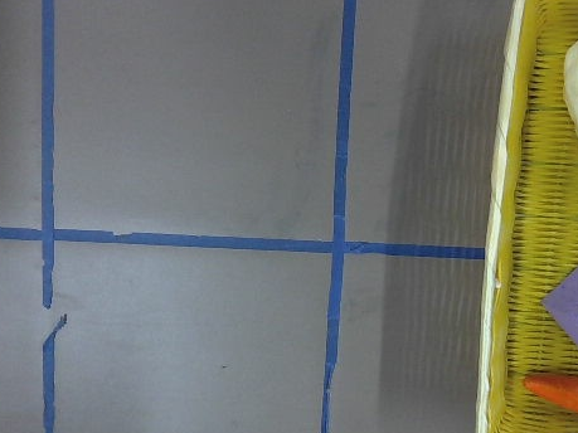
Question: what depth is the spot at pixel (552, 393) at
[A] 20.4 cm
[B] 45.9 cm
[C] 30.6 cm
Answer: [B] 45.9 cm

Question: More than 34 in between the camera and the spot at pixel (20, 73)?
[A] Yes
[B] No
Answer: [B] No

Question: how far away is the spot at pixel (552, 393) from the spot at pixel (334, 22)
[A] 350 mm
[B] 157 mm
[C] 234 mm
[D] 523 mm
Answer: [A] 350 mm

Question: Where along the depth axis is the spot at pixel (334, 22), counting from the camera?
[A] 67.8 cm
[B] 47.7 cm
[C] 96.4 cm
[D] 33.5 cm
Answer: [B] 47.7 cm

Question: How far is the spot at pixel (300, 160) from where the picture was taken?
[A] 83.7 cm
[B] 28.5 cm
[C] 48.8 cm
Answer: [C] 48.8 cm

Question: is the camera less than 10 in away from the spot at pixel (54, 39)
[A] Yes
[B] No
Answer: [B] No

